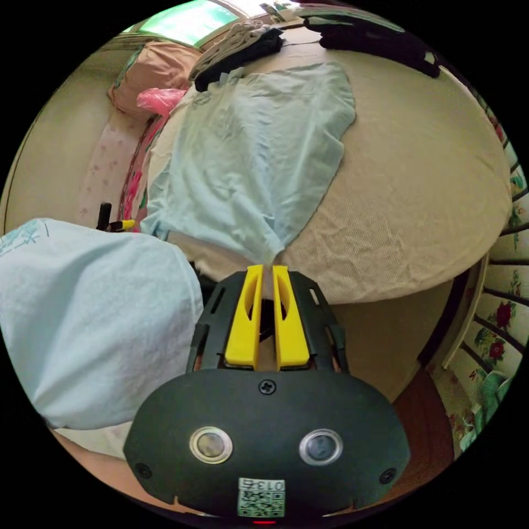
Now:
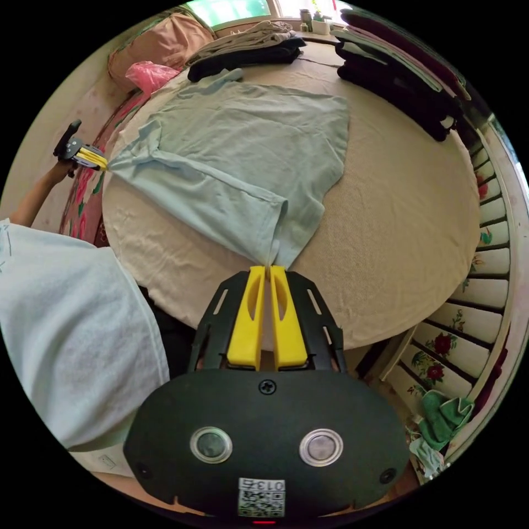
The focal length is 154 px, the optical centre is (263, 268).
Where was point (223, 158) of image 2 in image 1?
[246, 134]
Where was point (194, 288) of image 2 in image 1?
[236, 247]
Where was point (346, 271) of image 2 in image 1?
[386, 198]
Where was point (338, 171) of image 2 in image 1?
[349, 114]
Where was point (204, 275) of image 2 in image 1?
[244, 232]
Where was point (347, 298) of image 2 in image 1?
[396, 227]
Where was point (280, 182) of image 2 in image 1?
[300, 135]
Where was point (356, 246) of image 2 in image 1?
[389, 172]
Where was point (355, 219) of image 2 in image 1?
[379, 148]
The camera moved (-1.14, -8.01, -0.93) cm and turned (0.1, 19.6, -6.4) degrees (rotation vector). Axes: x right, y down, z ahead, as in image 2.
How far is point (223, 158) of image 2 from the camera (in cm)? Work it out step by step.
Same point in image 1: (246, 134)
Lens distortion: too large to triangulate
Estimated depth ≈ 23.1 cm
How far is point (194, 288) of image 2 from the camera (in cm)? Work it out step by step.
Same point in image 1: (236, 247)
Lens distortion: small
Corrected for the turn = (236, 247) rotated by (-0.1, -19.6, 6.4) degrees = (179, 238)
Parallax in y = 238 - 288 = -50 px
Pixels from centre = 238 - 268 = -30 px
Depth = (focal length × move down - pixels from centre × move ahead) / parallax = (154 × (-8.01) - (-30) × (-0.93)) / (-50) = (-1233.54 - 27.9) / (-50) = -1261.44 / (-50) = 25.2 cm
